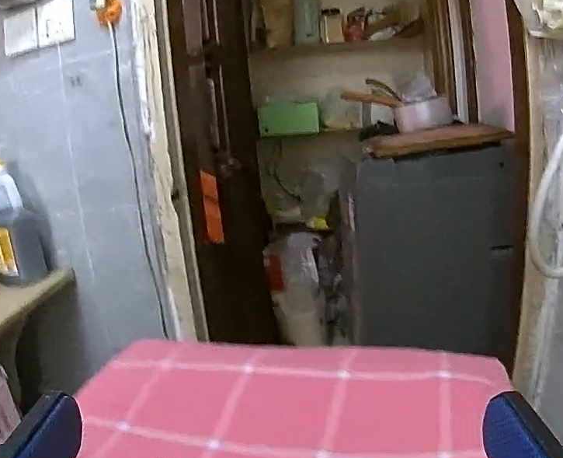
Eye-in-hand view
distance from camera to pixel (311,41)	196.5 centimeters
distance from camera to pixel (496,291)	122.8 centimeters
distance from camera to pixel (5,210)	82.6 centimeters
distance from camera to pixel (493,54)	144.4 centimeters
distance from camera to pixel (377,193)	118.5 centimeters
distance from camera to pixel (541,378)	86.3 centimeters
